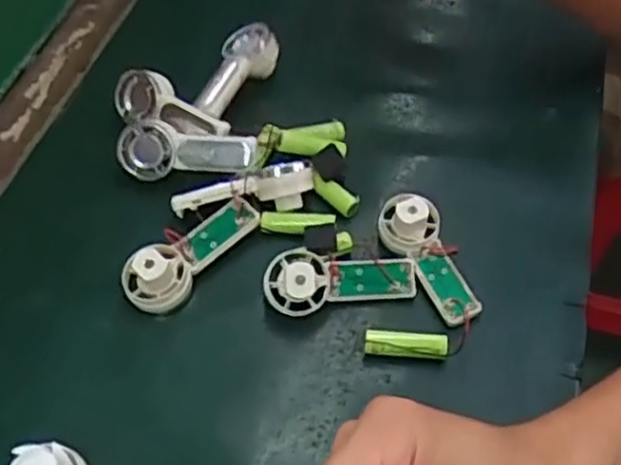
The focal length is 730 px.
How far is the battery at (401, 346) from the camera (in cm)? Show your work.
Opposite edges: (363, 342), (449, 348)
Physical span ≈ 5.2 cm
Apparent span = √((449 − 363)² + (348 − 342)²) = 86 px
Depth = focal length × physical span / apparent span = 730 × 5.2 / 86 = 44.1 cm
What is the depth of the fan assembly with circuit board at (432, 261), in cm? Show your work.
Opposite edges: (395, 195), (456, 326)
Physical span ≈ 9.3 cm
Apparent span = √((456 − 395)² + (326 − 195)²) = 145 px
Depth = focal length × physical span / apparent span = 730 × 9.3 / 145 = 46.8 cm
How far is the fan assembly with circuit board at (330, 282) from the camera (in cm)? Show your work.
Opposite edges: (262, 289), (413, 263)
Physical span ≈ 9.6 cm
Apparent span = √((413 − 262)² + (289 − 263)²) = 153 px
Depth = focal length × physical span / apparent span = 730 × 9.6 / 153 = 45.8 cm
